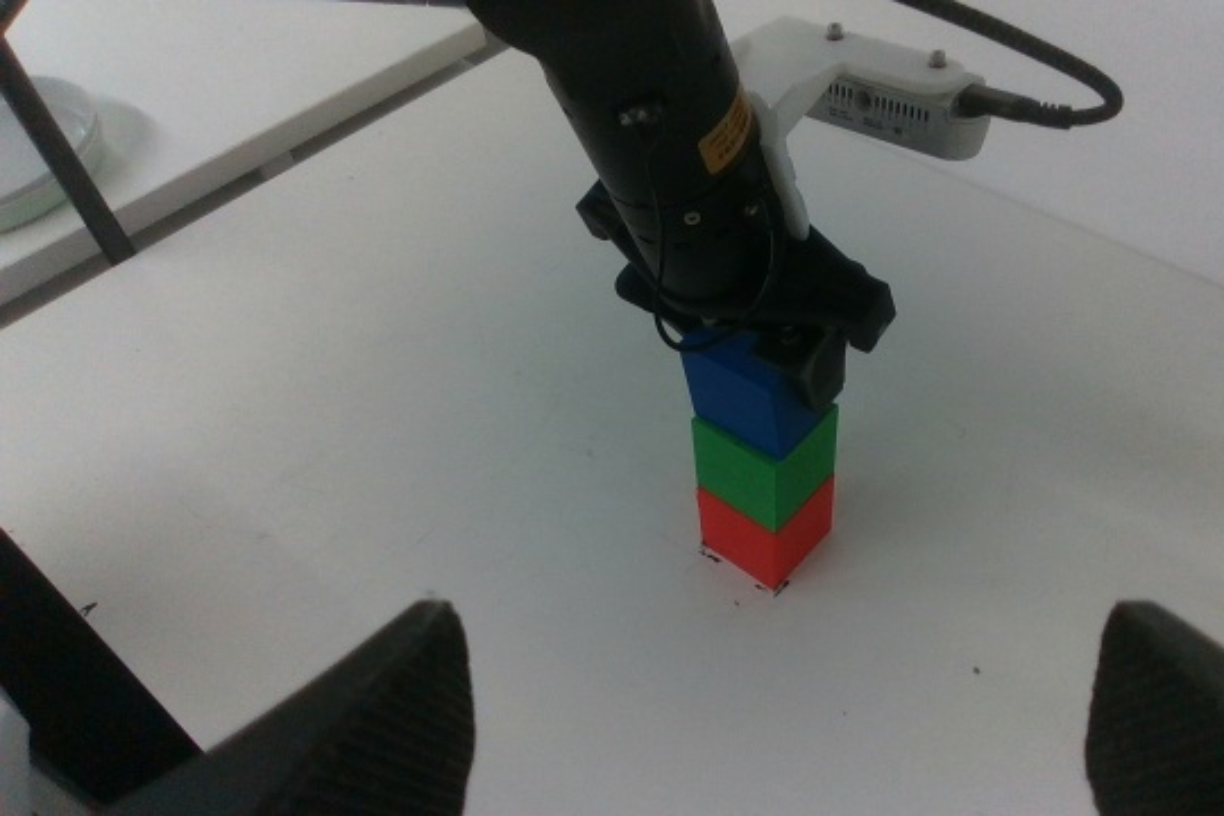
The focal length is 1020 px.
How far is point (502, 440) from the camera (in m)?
0.594
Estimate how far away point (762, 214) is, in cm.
34.5
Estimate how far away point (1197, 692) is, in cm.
9.4
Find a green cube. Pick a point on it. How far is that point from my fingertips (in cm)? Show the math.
Where the fingertips would meet: pixel (773, 689), depth ≈ 11.9 cm
Green cube: pixel (758, 483), depth ≈ 46.8 cm
Forward = object depth − fingertip depth = 46.8 − 11.9 = 34.9 cm
Right of the fingertips ≈ 1.5 cm
Down from the fingertips ≈ 0.0 cm
Distance = √(forward² + right² + down²) = √(34.9² + 1.5² + 0.0²) = 34.9 cm
